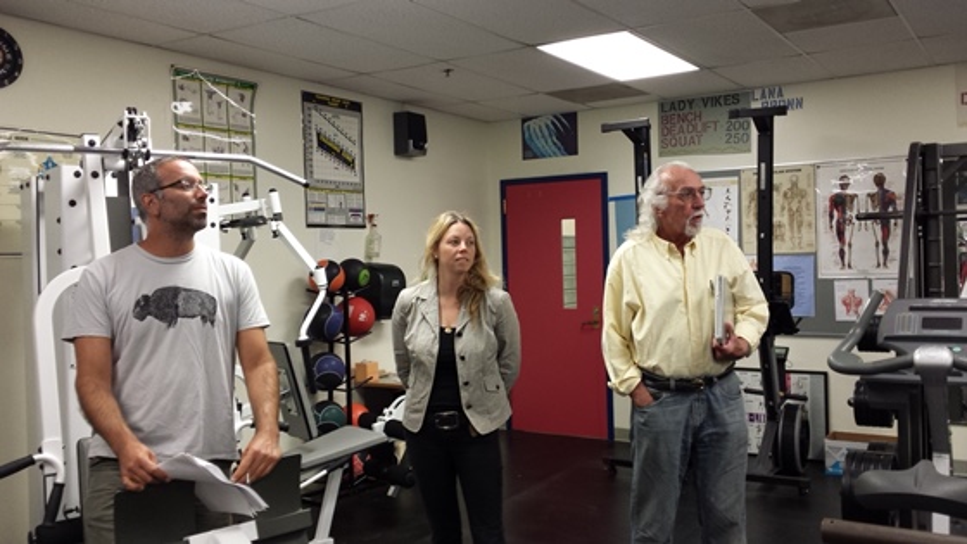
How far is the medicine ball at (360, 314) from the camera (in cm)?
497.7
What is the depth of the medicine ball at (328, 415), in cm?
467.2
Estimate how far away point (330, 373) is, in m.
4.754
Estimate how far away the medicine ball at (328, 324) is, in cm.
476.2
